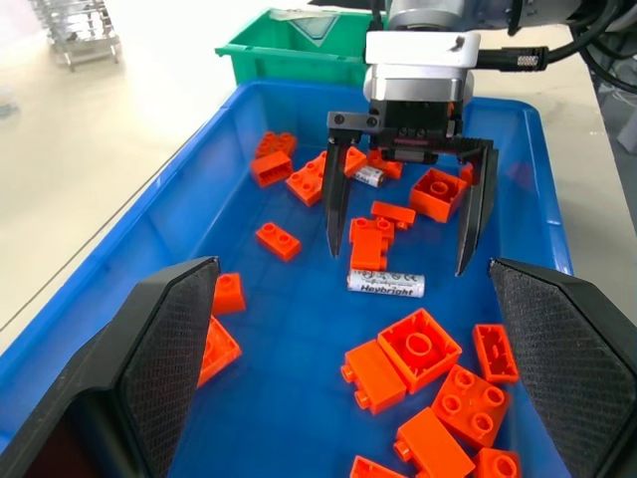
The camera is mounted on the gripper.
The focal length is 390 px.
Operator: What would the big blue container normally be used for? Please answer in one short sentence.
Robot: It is normally used for holding or sorting loose items.
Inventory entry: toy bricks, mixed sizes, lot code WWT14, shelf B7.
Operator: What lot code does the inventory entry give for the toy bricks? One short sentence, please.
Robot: The lot code for the toy bricks is WWT14.
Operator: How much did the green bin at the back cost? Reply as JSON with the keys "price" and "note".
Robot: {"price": null, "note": "The photo can't show what the green bin cost."}
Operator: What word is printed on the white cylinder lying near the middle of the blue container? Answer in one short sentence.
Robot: The word printed on it is "Heybright".
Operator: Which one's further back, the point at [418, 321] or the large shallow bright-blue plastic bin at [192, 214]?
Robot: The large shallow bright-blue plastic bin at [192, 214]
